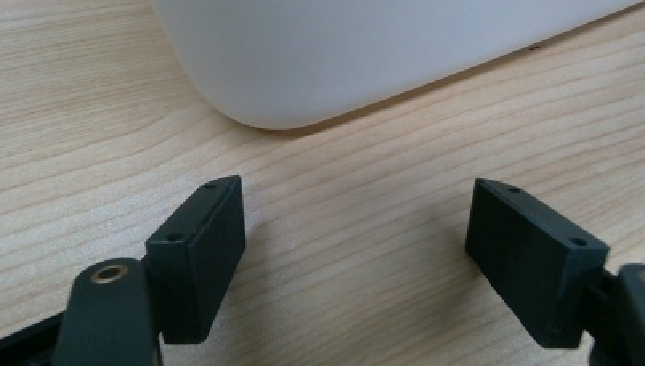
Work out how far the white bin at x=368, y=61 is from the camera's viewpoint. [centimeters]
10.4 centimeters
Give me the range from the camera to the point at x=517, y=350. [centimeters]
9.6 centimeters
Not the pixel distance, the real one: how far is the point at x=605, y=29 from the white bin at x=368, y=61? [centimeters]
13.2 centimeters
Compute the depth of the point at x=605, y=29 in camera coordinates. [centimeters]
15.8 centimeters
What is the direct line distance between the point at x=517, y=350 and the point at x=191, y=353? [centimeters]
9.0 centimeters
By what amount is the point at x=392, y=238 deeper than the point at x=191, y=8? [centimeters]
2.7 centimeters
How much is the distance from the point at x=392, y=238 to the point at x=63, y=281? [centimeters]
10.2 centimeters
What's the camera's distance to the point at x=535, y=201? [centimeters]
7.8 centimeters
